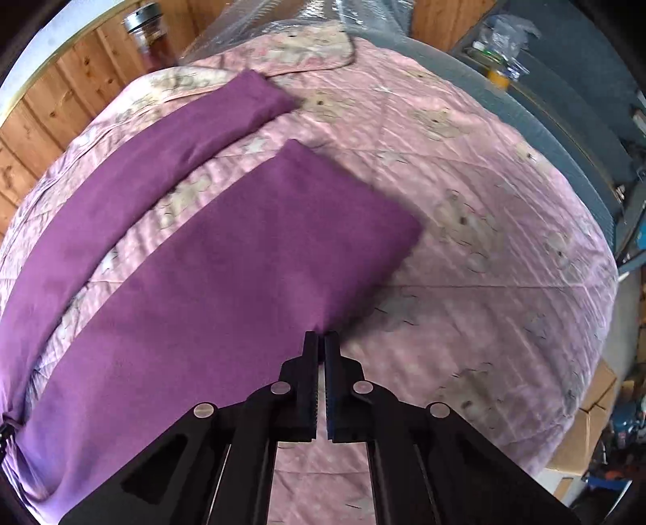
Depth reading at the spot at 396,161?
0.183 m
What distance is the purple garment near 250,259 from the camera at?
0.153 m
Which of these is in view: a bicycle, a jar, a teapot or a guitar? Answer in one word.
Jar
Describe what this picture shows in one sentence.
A black two-fingered gripper reaches over a purple piece of fabric lying on a pink patterned quilt spread across a round surface.
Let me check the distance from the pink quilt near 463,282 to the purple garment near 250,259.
0.142 m
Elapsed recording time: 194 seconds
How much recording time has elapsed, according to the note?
194 seconds
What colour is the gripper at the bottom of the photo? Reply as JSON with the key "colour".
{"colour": "black"}
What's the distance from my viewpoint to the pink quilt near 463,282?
0.148 m
